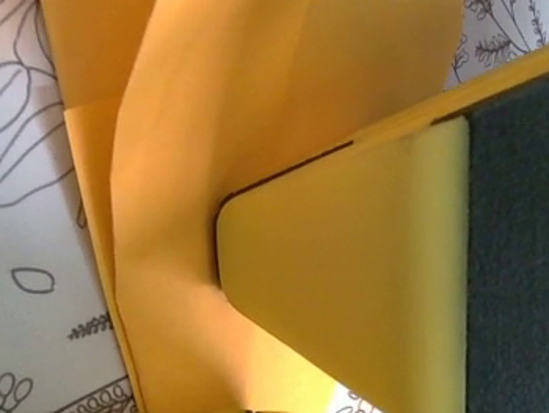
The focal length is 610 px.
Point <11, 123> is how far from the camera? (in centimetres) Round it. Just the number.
7
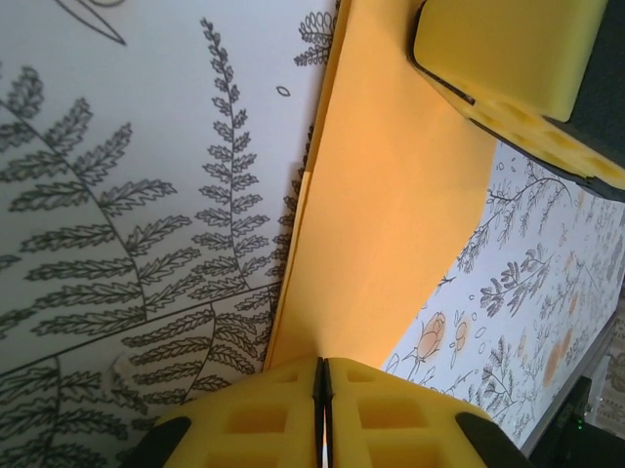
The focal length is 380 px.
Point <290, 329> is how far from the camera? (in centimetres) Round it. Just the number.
9
